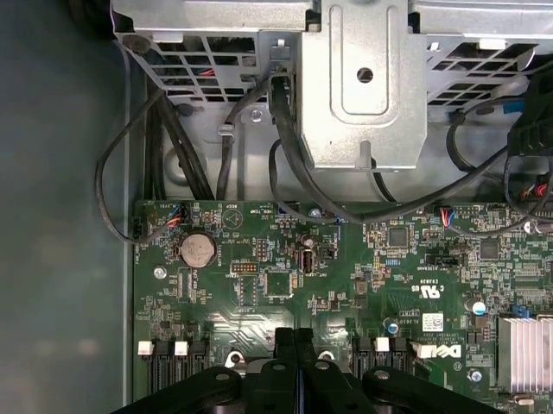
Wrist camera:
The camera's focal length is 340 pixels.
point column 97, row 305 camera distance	17.0 cm
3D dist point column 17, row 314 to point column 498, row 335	25.0 cm
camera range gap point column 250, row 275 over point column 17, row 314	9.5 cm
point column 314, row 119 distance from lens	12.9 cm
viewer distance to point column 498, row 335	21.2 cm
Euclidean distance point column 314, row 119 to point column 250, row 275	11.3 cm
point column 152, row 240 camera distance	20.9 cm
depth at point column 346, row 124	13.0 cm
